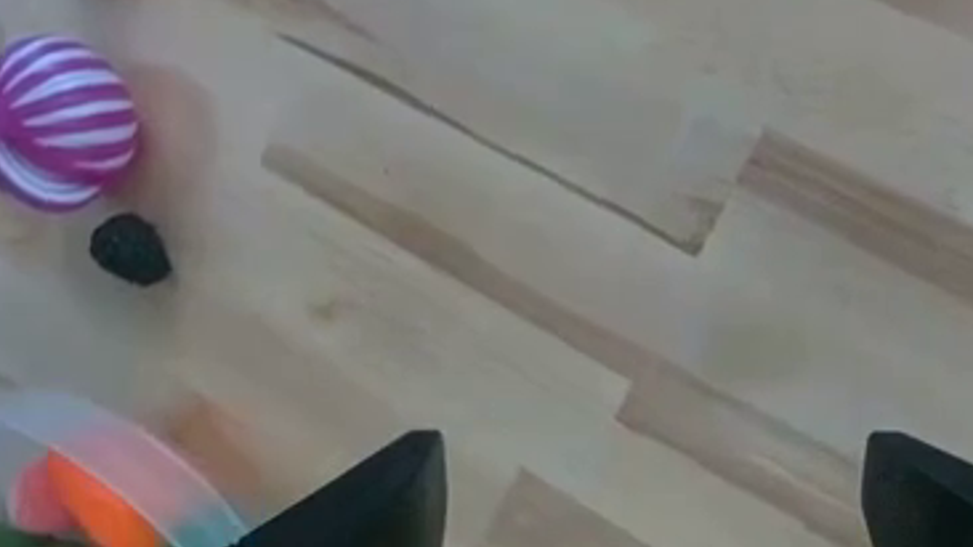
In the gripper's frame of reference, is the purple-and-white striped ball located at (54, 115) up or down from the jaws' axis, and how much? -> Up 2.0 centimeters.
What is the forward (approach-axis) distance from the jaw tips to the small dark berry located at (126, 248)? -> 19.8 centimeters.
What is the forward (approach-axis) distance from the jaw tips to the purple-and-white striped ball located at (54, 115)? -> 18.8 centimeters.
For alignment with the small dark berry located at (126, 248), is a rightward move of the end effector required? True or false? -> False.
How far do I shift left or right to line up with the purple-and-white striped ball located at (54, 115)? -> Left 18.7 centimeters.
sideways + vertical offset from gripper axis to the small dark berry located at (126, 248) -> Left 17.8 centimeters; down 2.7 centimeters.
